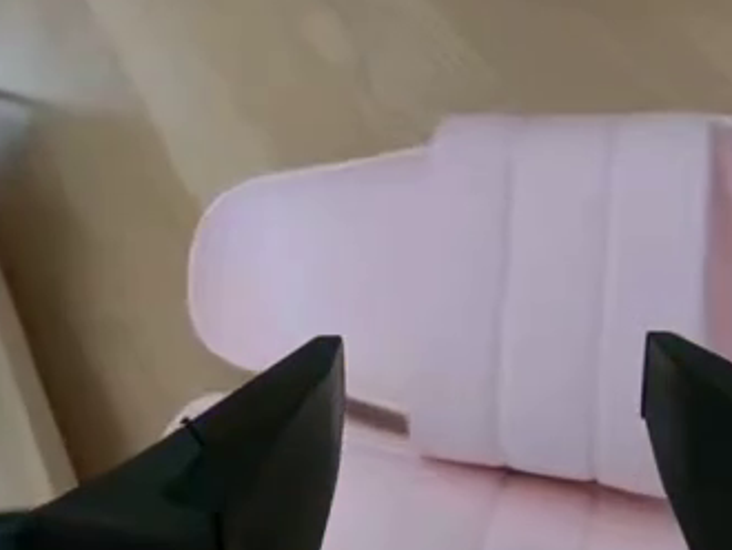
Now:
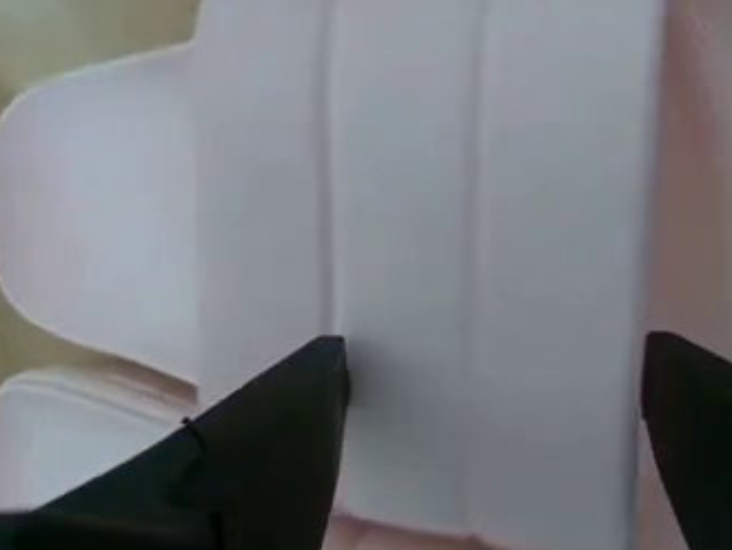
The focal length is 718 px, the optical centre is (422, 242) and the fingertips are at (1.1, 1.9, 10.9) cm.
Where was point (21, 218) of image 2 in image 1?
[222, 279]
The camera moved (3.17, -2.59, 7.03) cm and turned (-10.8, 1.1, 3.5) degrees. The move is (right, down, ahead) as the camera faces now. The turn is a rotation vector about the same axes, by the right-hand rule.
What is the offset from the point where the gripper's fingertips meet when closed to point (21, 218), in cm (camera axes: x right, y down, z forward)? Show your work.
In image 1: (222, 279)
Lens distortion: small
With the camera's turn undone = (222, 279) rotated by (10.8, -1.1, -3.5) degrees = (204, 156)
Disparity in x = 204 - 21 = 183 px
Pixels from centre = 204 - 422 = -218 px
Depth = (focal length * move right - pixels from centre * move ahead) / disparity = (718 * 3.17 - (-218) * 7.03) / 183 = (2276.06 - (-1532.54)) / 183 = 3808.6 / 183 = 20.8 cm
Right of the camera = (x - centre x) * depth / focal length = (21 - 422) * 20.8 / 718 = -11.6 cm
Down from the camera = (y - centre y) * depth / focal length = (218 - 242) * 20.8 / 718 = -0.7 cm
From the fingertips = (right, down, depth) - fingertips = (-11.6, -0.7, 20.8) - (1.1, 1.9, 10.9) = (-12.7, -2.6, 9.9) cm
Would the fingertips close on that exact spot? no
